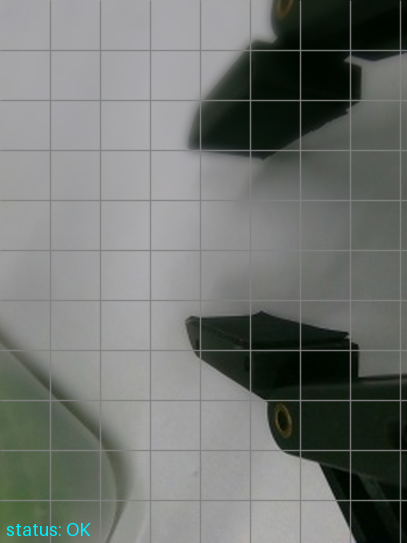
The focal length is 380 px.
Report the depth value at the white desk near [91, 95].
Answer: 0.153 m
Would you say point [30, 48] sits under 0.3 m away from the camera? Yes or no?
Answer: Yes
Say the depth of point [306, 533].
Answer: 0.098 m
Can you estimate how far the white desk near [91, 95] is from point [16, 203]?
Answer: 0.061 m
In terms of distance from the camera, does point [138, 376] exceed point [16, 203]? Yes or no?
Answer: No
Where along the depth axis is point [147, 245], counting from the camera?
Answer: 0.132 m
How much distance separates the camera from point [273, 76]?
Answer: 0.064 m
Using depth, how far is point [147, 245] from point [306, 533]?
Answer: 0.096 m
